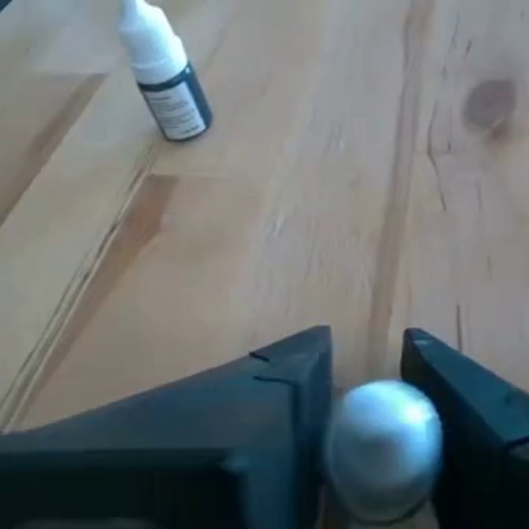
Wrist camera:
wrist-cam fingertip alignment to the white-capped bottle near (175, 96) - Left: 61mm / up: 53mm.
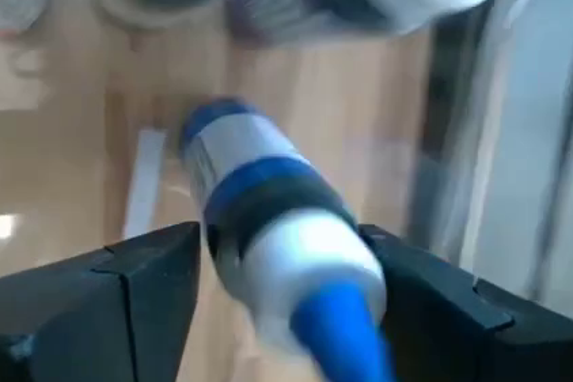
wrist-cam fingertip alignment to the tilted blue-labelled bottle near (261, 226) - Left: 7mm / up: 16mm.
